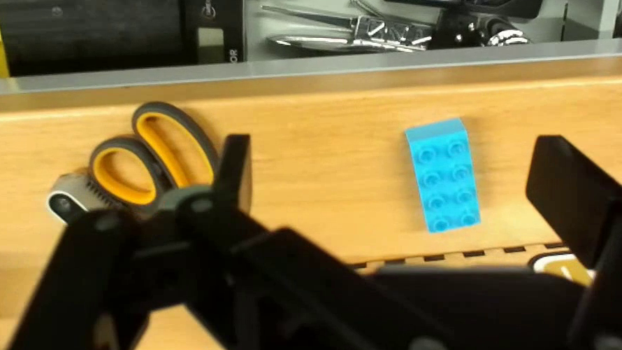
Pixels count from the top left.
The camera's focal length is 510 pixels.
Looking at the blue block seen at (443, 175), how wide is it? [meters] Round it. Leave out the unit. 0.03
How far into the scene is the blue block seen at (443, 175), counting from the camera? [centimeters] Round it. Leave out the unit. 31
